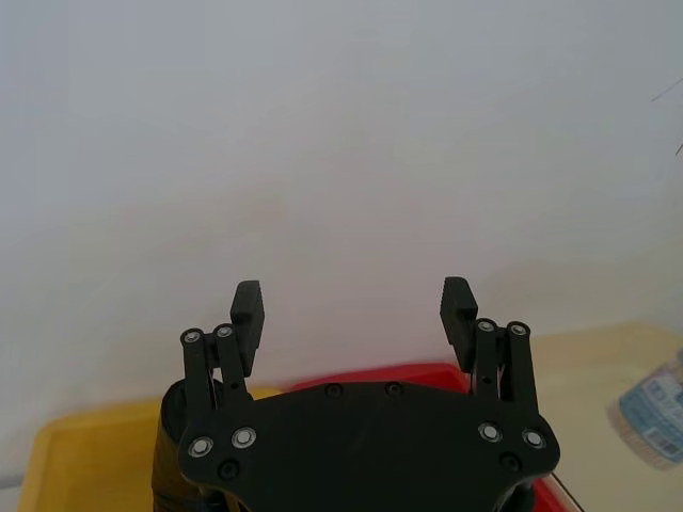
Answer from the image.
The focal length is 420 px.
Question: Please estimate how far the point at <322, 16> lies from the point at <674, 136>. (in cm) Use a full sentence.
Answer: The segment joining the point at <322, 16> and the point at <674, 136> has a length of 37.4 cm.

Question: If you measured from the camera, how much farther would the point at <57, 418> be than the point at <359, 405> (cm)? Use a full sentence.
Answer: The point at <57, 418> is farther from the camera than the point at <359, 405> by 19.2 cm.

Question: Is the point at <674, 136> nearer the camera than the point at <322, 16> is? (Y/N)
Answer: N

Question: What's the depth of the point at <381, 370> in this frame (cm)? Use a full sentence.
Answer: Looking through the camera, the point at <381, 370> is about 41.1 cm away.

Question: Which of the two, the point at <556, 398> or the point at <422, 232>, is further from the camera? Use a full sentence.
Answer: Checking the point at <556, 398> against the point at <422, 232>, the farther from the camera turns out to be the point at <556, 398>.

